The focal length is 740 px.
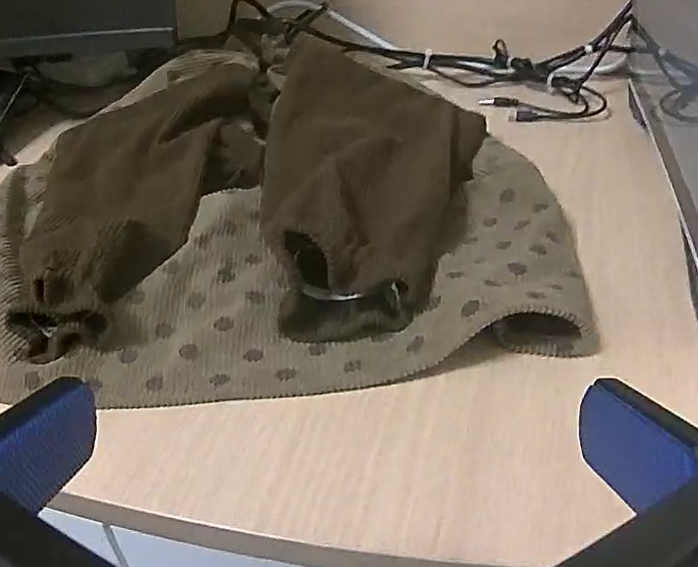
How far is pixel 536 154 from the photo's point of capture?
568 millimetres

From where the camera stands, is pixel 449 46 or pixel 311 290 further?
pixel 449 46

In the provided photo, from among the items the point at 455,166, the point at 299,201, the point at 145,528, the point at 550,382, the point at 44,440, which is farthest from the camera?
the point at 455,166

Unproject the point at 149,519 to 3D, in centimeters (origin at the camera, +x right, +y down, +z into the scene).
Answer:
(-8.1, 9.8, 29.2)

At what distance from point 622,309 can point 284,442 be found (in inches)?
7.76

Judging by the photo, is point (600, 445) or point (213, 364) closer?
point (600, 445)

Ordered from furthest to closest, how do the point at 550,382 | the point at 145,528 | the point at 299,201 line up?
the point at 299,201, the point at 550,382, the point at 145,528

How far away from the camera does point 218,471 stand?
1.019ft

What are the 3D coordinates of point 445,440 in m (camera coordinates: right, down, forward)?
(0.042, 0.069, 0.322)

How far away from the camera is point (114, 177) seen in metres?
0.491

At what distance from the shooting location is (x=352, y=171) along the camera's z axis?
0.463m

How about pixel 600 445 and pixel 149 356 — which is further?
pixel 149 356

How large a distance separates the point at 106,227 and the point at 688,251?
0.337 metres

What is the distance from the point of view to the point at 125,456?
31.7cm

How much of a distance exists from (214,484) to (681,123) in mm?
353

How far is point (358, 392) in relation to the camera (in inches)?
13.78

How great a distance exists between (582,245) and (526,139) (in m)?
0.171

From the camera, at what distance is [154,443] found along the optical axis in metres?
0.323

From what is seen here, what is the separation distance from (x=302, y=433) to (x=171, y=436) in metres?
0.059

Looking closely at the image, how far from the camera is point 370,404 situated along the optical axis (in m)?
0.343

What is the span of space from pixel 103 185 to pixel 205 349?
0.179 metres

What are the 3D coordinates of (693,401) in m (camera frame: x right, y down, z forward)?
(0.162, 0.058, 0.327)

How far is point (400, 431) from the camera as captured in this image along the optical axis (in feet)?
1.074
